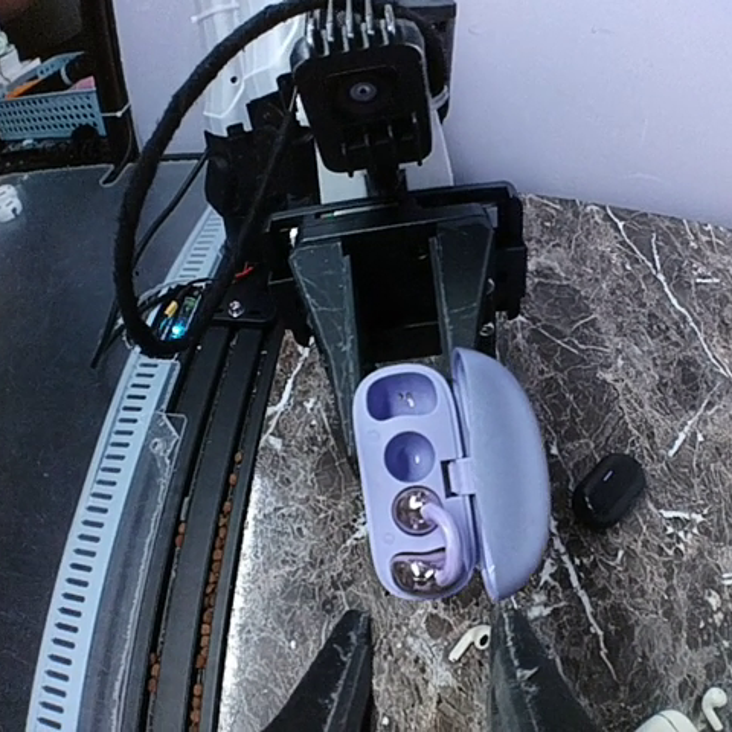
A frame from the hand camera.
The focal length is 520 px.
- Should the robot move its gripper left or right to get away from the lid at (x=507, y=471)?
a: right b: left
- b
- Should the gripper move down or up in the image if it needs to close in on the purple charging case at (x=462, y=443)?
a: down b: up
- b
- Quick check: if the gripper pushes 2 centimeters straight ahead, do the fingertips stop short of the lid?
a: Yes b: No
- a
